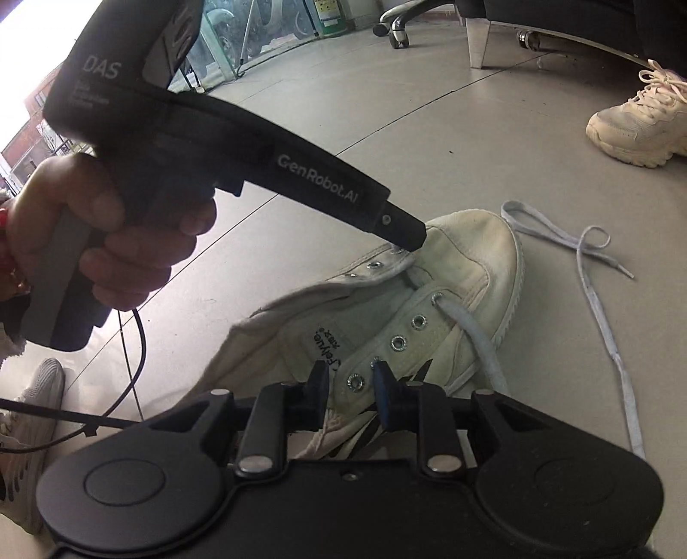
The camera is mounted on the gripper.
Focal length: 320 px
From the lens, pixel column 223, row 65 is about 113.8cm away.
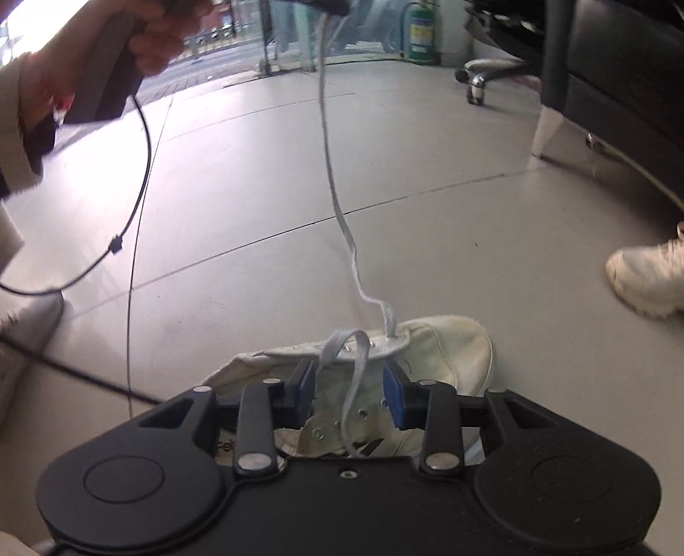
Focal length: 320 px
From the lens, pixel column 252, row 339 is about 28.4cm away.
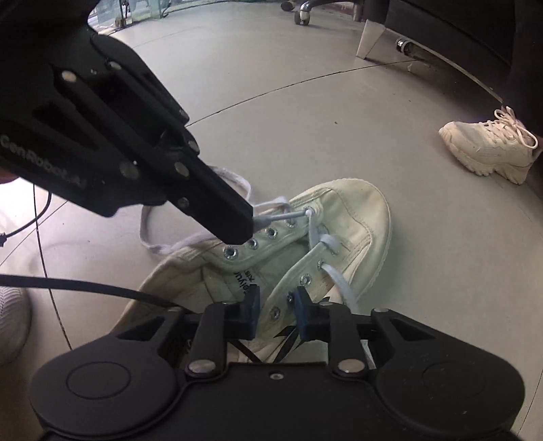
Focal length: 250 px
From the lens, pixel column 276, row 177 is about 26.1cm away.
